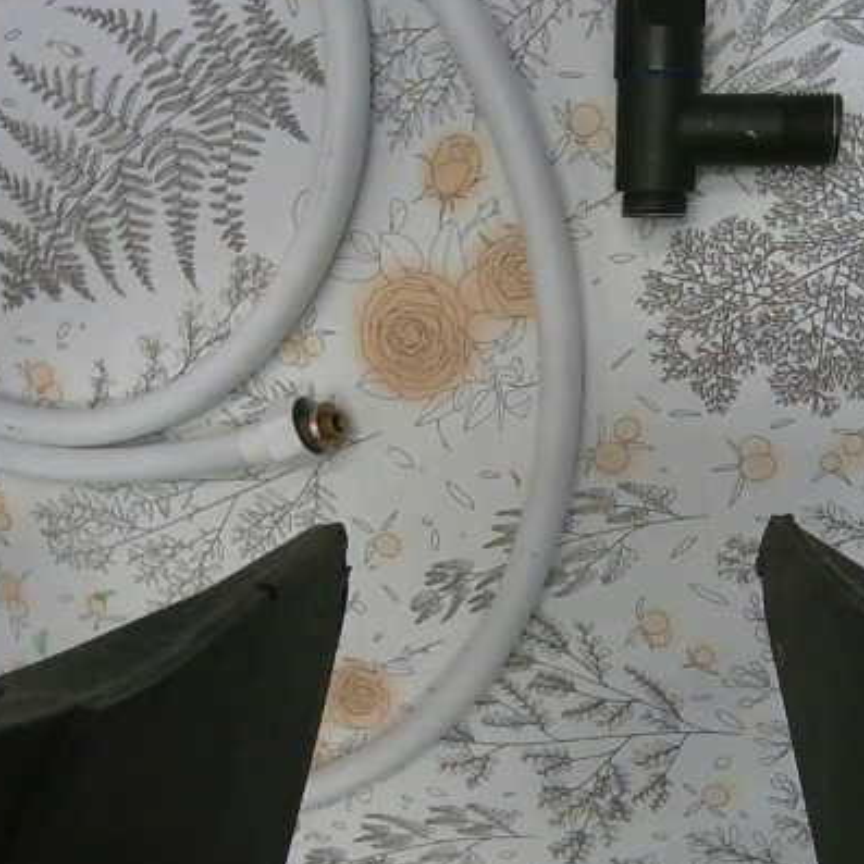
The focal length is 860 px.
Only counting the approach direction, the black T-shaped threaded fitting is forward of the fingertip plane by 137 mm.
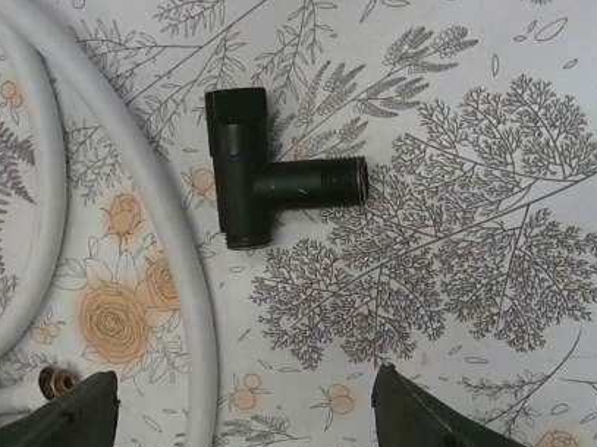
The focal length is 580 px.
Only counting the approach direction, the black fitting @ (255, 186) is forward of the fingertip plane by 105 mm.
